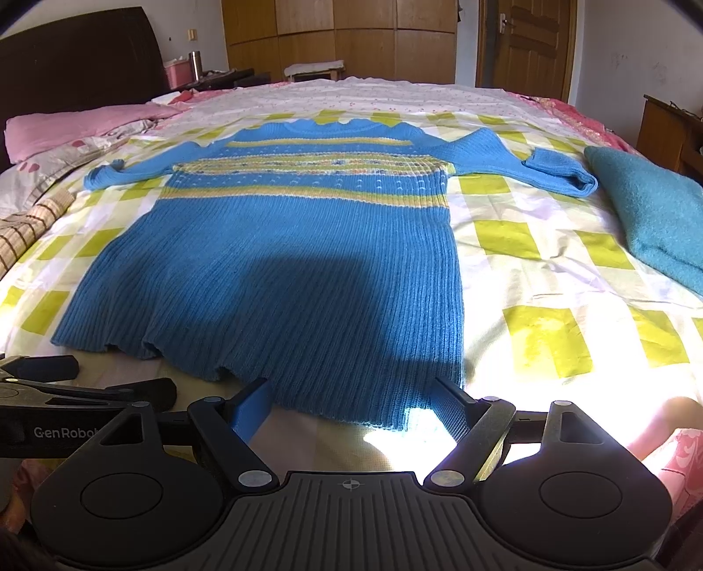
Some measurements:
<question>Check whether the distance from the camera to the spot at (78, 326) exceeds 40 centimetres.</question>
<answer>no</answer>
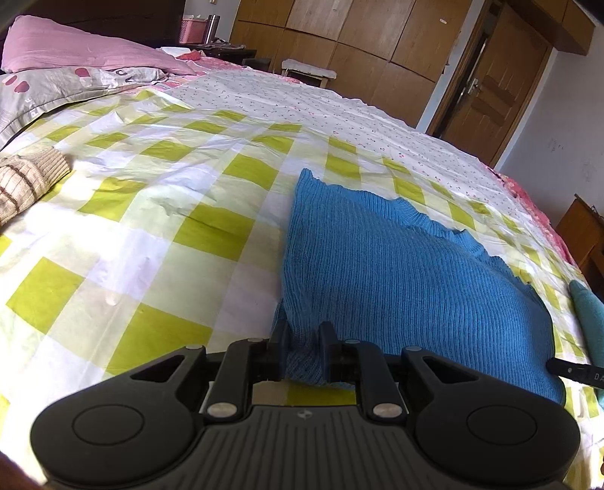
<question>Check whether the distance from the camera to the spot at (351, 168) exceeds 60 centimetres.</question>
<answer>no</answer>
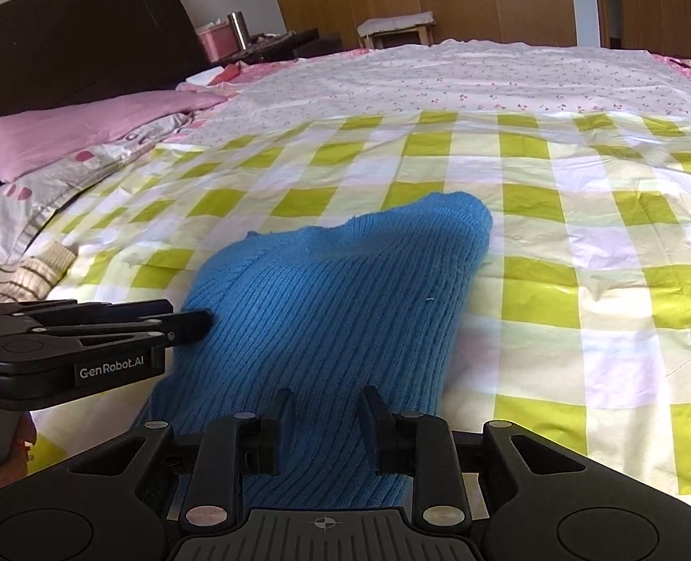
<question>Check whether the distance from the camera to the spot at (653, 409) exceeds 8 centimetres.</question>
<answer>yes</answer>
